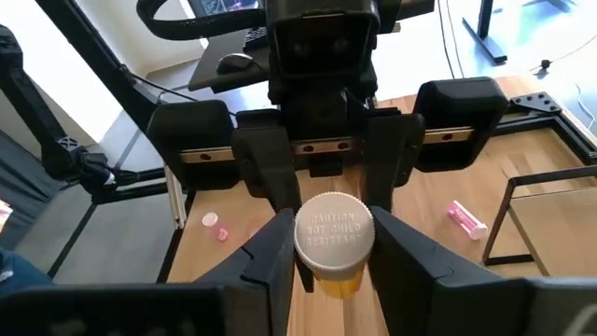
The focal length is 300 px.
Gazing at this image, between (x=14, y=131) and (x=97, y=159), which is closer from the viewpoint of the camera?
(x=97, y=159)

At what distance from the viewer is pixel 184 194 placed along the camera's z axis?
2.198 ft

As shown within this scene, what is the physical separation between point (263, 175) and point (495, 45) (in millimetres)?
2590

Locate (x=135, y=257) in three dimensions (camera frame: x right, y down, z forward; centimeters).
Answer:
(-91.4, 47.8, 161.9)

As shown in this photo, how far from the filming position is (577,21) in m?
2.13

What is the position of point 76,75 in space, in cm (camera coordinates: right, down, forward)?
(-194.3, -79.2, 253.5)

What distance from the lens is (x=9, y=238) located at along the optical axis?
185.2cm

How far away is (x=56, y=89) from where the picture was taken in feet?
7.77

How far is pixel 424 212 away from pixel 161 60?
3.43 metres

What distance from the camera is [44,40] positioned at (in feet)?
7.59

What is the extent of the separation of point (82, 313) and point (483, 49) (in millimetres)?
2697

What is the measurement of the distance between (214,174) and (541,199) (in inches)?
12.80

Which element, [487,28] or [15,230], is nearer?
[15,230]

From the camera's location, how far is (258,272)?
62mm

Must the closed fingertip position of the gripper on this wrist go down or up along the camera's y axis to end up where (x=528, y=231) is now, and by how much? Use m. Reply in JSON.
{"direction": "down", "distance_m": 0.042}

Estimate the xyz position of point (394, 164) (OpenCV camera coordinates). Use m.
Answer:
(0.043, -0.002, 0.145)

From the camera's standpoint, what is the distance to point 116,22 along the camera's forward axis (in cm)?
283.2

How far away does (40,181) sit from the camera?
6.872ft

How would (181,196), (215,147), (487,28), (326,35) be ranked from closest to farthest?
(326,35)
(215,147)
(181,196)
(487,28)

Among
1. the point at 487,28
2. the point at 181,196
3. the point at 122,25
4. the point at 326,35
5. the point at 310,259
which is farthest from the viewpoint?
the point at 122,25

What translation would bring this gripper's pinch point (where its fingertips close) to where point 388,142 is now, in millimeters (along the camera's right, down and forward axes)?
(30, -31, 38)

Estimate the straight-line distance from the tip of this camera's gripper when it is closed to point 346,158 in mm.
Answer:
69

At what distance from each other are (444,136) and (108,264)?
1939 mm

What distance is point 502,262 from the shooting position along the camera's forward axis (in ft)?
1.36

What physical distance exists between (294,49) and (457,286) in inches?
4.53

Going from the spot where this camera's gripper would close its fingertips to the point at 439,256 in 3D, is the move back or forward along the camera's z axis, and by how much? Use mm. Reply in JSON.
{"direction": "back", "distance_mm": 40}

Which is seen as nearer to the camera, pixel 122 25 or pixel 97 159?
pixel 97 159
